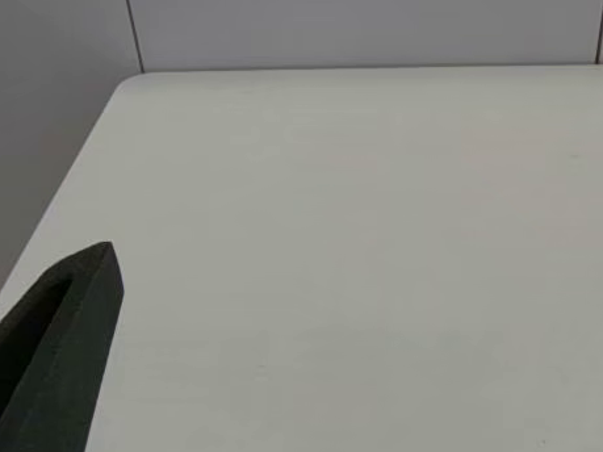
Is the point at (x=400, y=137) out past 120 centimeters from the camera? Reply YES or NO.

NO

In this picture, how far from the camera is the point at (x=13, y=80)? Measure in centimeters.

80.6 centimeters

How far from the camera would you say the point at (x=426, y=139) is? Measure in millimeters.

639 millimeters

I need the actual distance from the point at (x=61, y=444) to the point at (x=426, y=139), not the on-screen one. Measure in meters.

0.564 meters

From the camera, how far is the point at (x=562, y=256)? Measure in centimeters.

51.2 centimeters

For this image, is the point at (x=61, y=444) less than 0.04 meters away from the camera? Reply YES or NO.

NO

